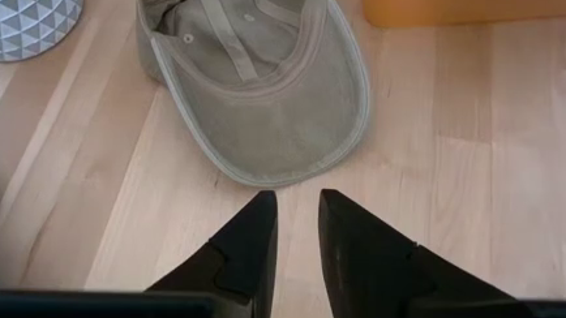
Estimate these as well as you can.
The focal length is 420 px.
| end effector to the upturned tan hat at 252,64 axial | 281 millimetres |
